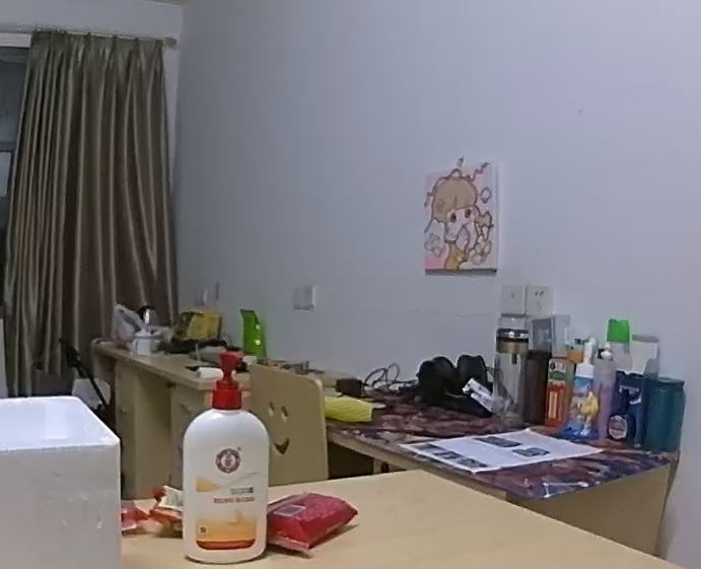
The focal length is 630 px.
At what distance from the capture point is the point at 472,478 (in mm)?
895

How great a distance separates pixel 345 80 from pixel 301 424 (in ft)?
4.944

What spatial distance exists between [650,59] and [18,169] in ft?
11.340

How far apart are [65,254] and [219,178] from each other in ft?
3.638

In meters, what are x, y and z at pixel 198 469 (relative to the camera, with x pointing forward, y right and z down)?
(0.529, -0.135, 0.164)

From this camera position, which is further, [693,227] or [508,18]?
[508,18]

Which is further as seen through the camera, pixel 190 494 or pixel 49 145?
pixel 49 145

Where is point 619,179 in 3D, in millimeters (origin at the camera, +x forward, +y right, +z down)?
(1346, 624, -262)

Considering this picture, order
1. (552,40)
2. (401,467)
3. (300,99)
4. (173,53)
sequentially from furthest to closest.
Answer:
1. (173,53)
2. (300,99)
3. (552,40)
4. (401,467)

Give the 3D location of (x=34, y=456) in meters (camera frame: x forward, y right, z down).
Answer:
(0.308, -0.176, 0.093)

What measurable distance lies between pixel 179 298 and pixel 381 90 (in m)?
2.223

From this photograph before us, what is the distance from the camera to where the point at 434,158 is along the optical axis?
6.180 feet

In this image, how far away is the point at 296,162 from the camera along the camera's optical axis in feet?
8.613

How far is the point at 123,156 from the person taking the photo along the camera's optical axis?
12.400 ft

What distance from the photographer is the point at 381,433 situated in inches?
47.50

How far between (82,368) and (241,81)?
5.673 feet

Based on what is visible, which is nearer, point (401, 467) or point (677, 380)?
point (401, 467)

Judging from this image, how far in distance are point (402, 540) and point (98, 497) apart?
394 millimetres

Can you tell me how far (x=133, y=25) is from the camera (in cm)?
385.5

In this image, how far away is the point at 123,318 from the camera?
3119mm

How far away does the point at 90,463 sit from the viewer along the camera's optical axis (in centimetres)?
32.6

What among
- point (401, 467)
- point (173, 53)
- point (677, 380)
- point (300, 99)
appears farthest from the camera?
point (173, 53)

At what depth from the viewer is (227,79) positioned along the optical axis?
328.7cm
